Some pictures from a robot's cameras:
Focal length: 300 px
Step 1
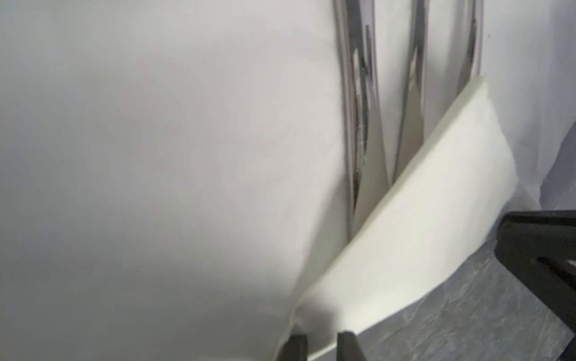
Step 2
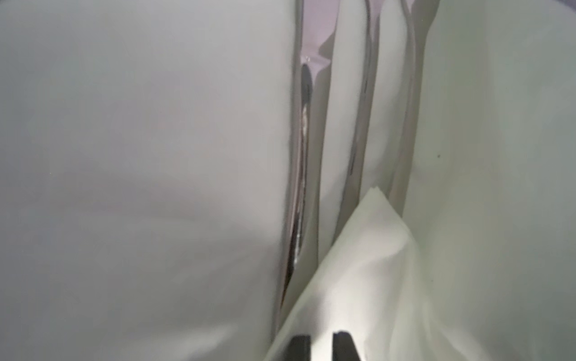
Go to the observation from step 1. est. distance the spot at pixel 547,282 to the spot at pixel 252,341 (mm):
116
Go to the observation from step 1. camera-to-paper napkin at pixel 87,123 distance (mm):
60
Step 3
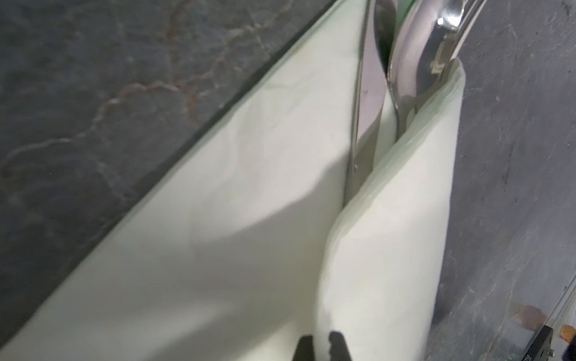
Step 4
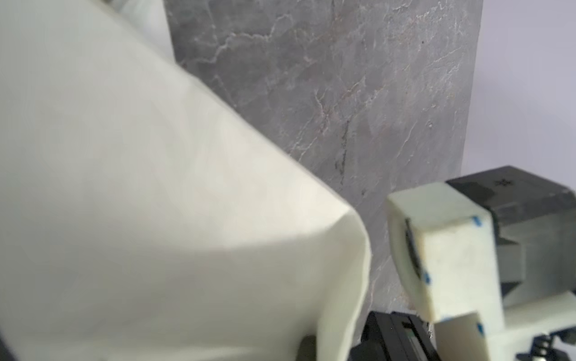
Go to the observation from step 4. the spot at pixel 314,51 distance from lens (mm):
141
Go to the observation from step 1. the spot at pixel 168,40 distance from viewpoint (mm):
62
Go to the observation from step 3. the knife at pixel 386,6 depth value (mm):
105
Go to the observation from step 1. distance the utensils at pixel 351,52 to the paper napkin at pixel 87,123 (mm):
62
